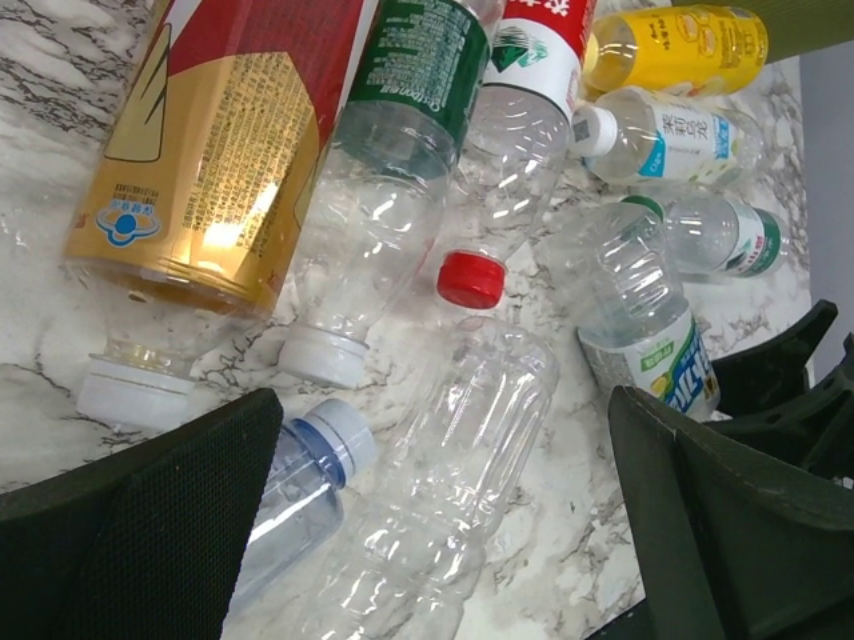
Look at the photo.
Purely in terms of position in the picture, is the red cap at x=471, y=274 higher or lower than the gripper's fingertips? higher
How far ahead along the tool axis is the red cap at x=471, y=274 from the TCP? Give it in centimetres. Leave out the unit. 11.4
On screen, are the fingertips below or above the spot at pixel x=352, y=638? above
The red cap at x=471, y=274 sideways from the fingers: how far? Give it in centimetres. right: 0.9
